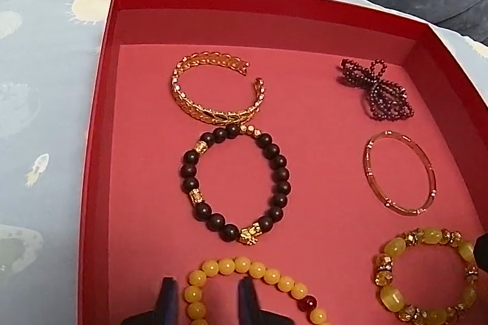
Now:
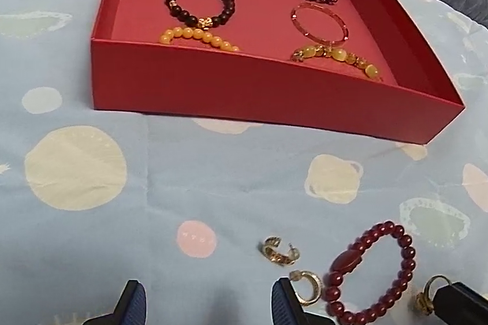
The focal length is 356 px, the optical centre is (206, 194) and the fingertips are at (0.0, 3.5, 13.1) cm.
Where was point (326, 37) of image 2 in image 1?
[412, 202]
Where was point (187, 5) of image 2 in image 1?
[218, 188]
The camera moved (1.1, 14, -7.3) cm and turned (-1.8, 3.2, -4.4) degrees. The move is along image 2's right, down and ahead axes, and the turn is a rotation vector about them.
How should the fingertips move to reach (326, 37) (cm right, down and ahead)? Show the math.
Same point in image 1: (412, 202)
Lens distortion: too large to triangulate
Depth ≈ 27.2 cm
Right of the camera ≈ 10.3 cm
Down from the camera ≈ -13.4 cm
Offset = (right, down, depth) - fingertips = (10.3, -13.4, 27.2) - (0.0, 3.5, 13.1) = (10.3, -16.9, 14.1) cm
Between the fingers? no
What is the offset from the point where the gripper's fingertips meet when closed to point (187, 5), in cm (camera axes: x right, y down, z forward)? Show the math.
Same point in image 1: (218, 188)
Lens distortion: too large to triangulate
Depth ≈ 25.4 cm
Right of the camera ≈ -1.5 cm
Down from the camera ≈ -15.0 cm
Offset = (right, down, depth) - fingertips = (-1.5, -15.0, 25.4) - (0.0, 3.5, 13.1) = (-1.5, -18.5, 12.3) cm
Between the fingers? no
